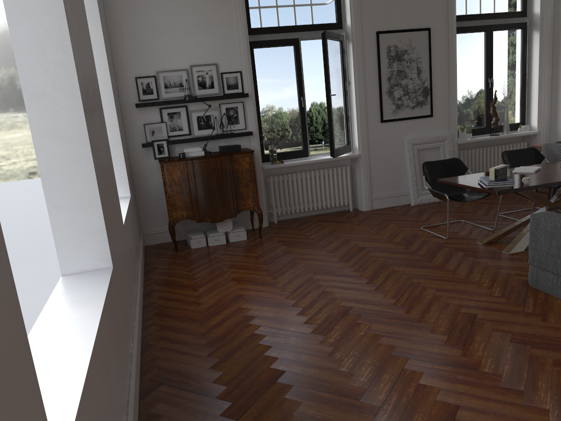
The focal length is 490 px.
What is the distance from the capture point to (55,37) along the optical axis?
266 centimetres

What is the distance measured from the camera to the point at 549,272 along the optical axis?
13.2 feet

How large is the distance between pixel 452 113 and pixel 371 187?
1.76 metres

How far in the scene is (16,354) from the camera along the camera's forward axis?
3.48 ft

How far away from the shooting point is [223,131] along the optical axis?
684 cm

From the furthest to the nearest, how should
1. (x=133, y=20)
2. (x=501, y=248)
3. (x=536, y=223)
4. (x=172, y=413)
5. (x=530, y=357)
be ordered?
(x=133, y=20)
(x=501, y=248)
(x=536, y=223)
(x=530, y=357)
(x=172, y=413)

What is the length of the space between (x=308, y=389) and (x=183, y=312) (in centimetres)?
177

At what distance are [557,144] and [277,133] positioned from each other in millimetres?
3877

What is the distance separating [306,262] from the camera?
549 cm

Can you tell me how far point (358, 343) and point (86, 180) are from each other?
2174 mm

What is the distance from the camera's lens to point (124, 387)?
265 cm

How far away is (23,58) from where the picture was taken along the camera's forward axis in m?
2.65

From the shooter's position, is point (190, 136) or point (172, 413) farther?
point (190, 136)

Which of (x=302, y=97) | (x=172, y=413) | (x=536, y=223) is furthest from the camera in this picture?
(x=302, y=97)

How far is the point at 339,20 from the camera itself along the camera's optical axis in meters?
7.23

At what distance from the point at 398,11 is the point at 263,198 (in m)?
3.39

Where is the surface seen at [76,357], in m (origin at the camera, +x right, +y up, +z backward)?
(-0.79, -0.53, -1.87)

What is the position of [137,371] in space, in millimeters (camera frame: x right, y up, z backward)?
(-973, -1020, -3298)

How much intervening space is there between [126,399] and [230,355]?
101 centimetres

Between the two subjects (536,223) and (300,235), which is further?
(300,235)

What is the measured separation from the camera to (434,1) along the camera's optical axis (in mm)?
7280

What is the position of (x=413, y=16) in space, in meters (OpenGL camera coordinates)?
(1.98, 3.06, -7.25)
